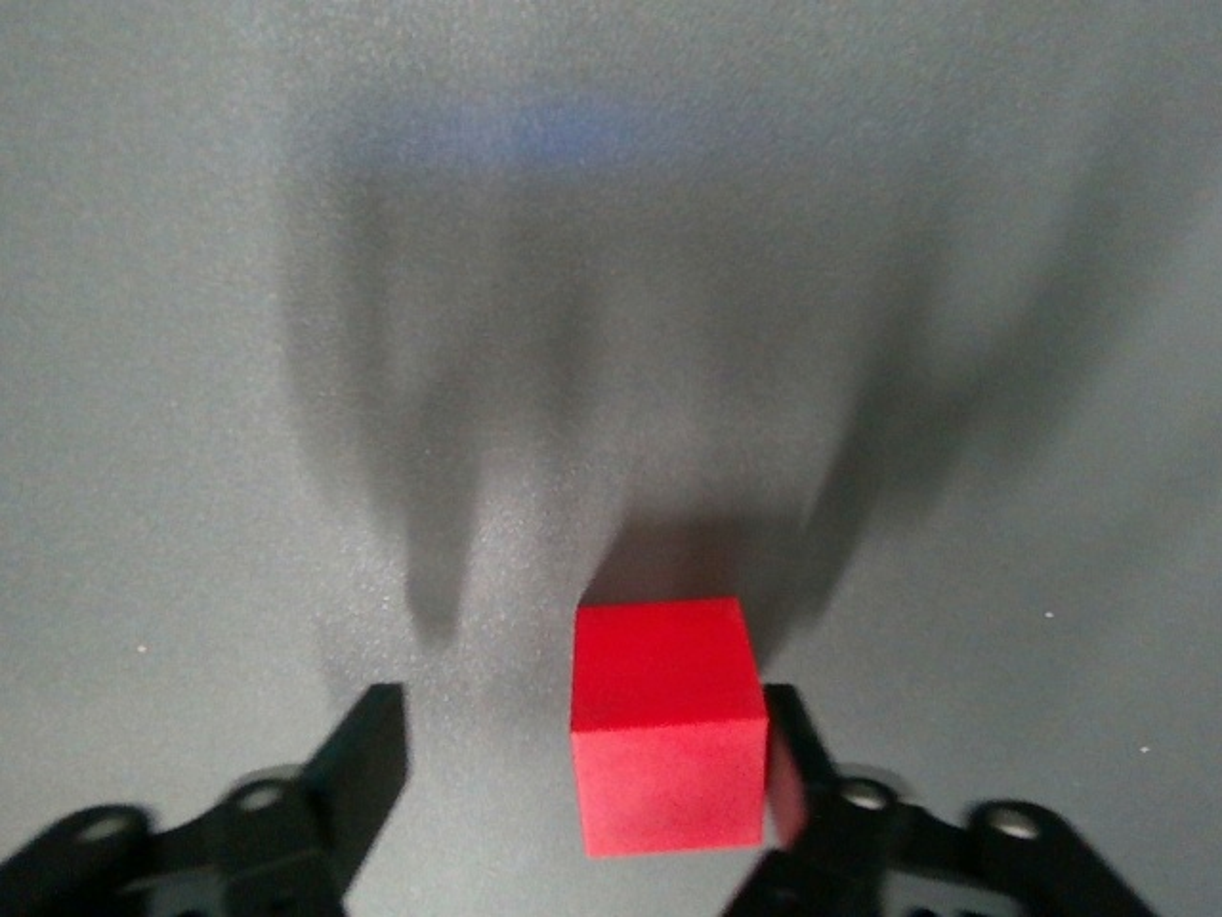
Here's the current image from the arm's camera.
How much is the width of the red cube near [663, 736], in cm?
~3.3 cm
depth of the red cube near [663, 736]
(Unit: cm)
~12.6 cm
